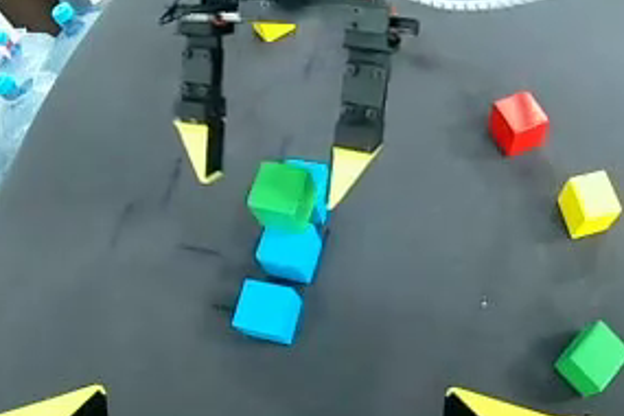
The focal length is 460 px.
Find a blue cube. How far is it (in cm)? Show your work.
Position in the image: (268, 309)
Edges: (260, 338), (274, 285)
Apparent size = √((274 − 260)² + (338 − 285)²) = 55 px
Real size ≈ 3.2 cm
Depth = focal length × real size ÷ apparent size = 460 × 3.2 ÷ 55 = 26.8 cm
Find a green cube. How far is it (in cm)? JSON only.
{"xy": [598, 353], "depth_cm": 20.1}
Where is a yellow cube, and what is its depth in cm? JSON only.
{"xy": [590, 204], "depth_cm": 23.5}
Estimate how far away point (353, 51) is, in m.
0.210
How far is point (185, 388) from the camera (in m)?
0.287
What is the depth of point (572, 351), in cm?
21.2
